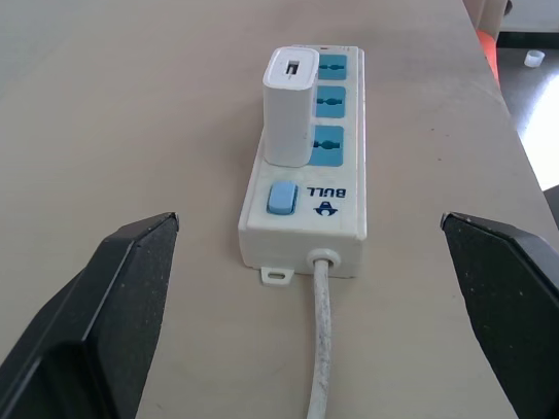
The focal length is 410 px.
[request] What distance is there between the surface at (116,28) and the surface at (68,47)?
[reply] 4.9 cm.
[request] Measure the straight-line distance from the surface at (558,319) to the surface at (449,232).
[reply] 3.7 cm.
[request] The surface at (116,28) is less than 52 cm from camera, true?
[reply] Yes.
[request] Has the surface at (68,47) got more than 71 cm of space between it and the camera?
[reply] No.
